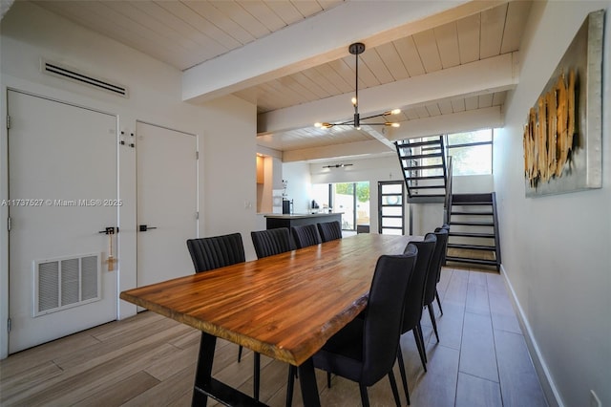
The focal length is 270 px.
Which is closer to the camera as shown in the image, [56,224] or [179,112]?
[56,224]

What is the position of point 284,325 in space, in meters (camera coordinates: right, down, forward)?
(-0.08, 0.44, 0.97)

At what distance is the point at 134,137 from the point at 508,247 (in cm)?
496

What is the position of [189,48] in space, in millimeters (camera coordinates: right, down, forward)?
(-1211, -1620, 2781)

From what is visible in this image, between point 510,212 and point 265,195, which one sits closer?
point 510,212

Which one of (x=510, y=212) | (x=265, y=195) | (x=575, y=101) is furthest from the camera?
(x=265, y=195)

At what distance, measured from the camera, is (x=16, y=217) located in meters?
2.16

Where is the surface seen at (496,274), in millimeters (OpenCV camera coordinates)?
(3138, 1166, 4367)

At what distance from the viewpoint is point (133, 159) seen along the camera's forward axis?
286cm

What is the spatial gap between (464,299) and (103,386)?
3652 millimetres

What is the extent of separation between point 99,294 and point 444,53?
427cm

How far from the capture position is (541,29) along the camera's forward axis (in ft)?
6.11

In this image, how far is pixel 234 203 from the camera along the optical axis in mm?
3961

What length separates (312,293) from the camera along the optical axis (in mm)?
1316

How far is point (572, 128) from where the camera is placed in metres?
1.13

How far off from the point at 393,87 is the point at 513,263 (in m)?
2.62

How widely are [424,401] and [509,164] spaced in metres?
3.24

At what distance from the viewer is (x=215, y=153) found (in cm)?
371

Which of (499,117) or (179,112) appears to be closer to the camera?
(179,112)

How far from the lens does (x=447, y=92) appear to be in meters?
3.11

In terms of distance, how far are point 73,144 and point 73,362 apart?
1.84 meters

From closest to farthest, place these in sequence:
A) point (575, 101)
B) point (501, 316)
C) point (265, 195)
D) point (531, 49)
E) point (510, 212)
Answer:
point (575, 101)
point (531, 49)
point (501, 316)
point (510, 212)
point (265, 195)

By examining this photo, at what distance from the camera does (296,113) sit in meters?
4.32
